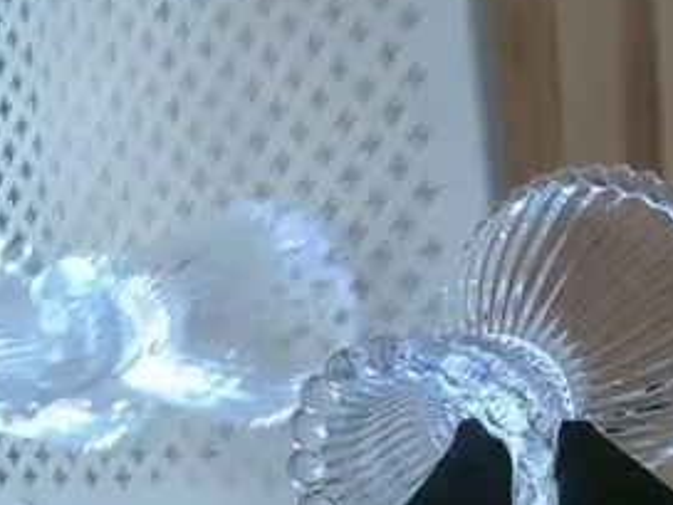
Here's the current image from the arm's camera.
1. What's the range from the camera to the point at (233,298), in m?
About 0.260 m.
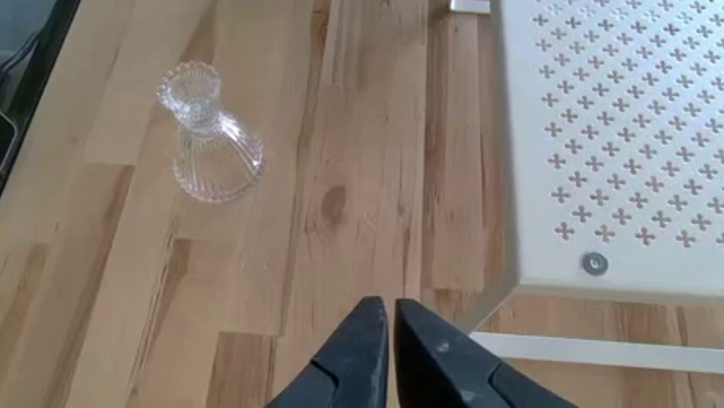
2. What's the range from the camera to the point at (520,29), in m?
About 0.253 m.
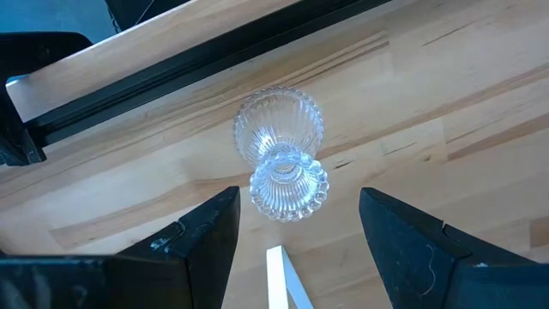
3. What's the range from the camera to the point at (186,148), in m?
About 0.218 m.
